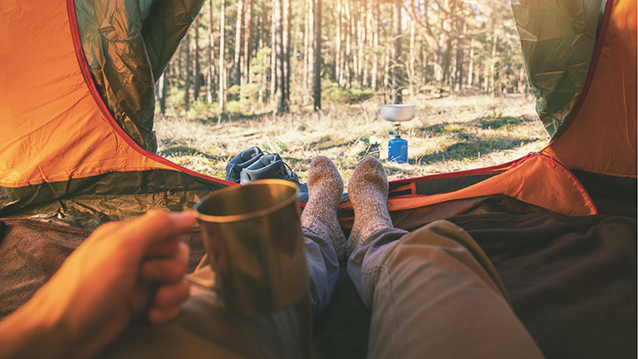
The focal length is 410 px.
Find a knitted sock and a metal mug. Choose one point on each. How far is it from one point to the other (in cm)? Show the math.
Knitted sock: pixel (324, 204), depth ≈ 82.0 cm
Metal mug: pixel (255, 246), depth ≈ 32.0 cm
Difference in the image plane ≈ 6.1 cm
Depth difference = 82.0 - 32.0 = 50.0 cm
Distance = sqrt(difference in the image plane^2 + depth difference^2) = sqrt(6.1^2 + 50.0^2) = 50.4 cm
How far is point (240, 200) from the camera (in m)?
0.360
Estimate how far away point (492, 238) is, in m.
0.677
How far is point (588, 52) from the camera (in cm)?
71.1
